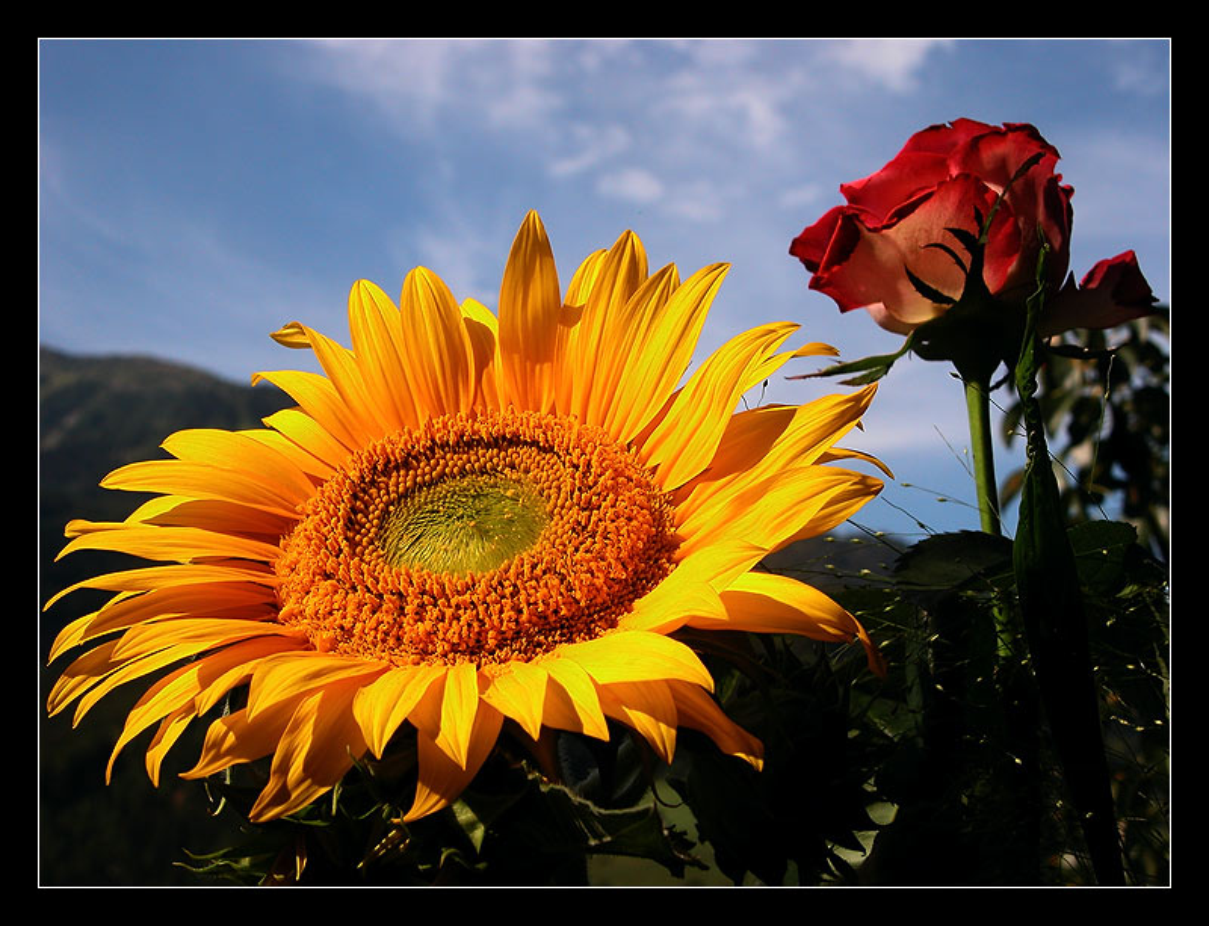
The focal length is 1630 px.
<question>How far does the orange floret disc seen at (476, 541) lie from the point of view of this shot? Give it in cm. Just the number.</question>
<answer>47.6</answer>
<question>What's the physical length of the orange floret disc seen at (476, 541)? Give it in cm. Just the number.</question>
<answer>11.5</answer>
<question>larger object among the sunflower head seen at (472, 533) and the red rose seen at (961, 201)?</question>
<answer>sunflower head</answer>
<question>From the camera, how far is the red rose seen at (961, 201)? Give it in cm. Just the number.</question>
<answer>43.8</answer>
